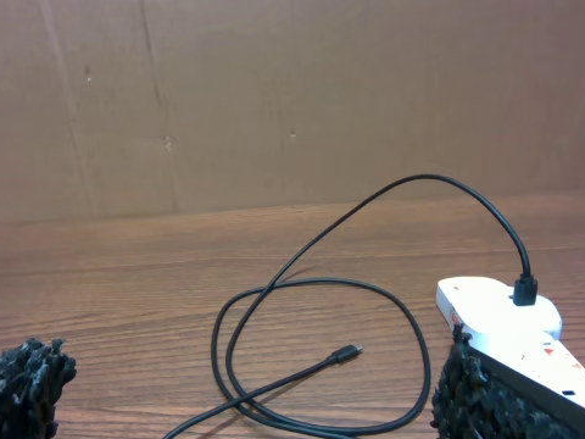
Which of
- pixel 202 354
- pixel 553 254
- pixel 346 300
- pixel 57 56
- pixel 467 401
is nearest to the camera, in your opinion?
pixel 467 401

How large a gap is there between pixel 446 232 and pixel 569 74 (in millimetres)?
278

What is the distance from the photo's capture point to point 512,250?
19.20 inches

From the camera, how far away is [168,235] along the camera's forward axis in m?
0.571

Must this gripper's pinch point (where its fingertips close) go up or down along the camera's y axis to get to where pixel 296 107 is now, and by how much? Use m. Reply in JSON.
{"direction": "up", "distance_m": 0.198}

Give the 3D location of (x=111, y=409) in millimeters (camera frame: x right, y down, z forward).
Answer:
(-144, 151, 301)

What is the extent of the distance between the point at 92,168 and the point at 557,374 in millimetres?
629

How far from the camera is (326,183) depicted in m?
0.630

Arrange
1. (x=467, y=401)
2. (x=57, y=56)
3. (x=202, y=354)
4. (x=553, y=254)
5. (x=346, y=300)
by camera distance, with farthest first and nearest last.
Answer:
(x=57, y=56) → (x=553, y=254) → (x=346, y=300) → (x=202, y=354) → (x=467, y=401)

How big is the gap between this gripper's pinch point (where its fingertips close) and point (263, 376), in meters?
0.254

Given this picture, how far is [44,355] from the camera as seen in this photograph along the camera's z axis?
8.3 cm

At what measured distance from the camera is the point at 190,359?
348 millimetres

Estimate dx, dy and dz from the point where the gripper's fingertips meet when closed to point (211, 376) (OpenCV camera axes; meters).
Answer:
(-0.059, 0.098, 0.236)

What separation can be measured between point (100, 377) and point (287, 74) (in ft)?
1.456

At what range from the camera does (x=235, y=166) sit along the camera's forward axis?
2.021 feet

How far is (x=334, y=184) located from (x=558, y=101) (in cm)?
32.7

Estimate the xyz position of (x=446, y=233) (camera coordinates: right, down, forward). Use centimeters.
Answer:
(19.7, 1.8, 53.2)

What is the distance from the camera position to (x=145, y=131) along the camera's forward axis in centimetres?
58.9

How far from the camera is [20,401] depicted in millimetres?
74

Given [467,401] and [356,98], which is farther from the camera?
[356,98]

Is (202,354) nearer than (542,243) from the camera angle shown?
Yes

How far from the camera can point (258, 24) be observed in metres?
0.533

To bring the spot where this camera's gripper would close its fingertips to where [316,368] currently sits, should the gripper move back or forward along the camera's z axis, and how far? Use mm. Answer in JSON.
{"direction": "forward", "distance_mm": 238}

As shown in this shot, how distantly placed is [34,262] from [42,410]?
0.529 m

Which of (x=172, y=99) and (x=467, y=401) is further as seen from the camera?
(x=172, y=99)

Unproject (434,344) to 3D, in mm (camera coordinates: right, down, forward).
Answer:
(122, 109, 357)

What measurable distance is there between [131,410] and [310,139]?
432mm
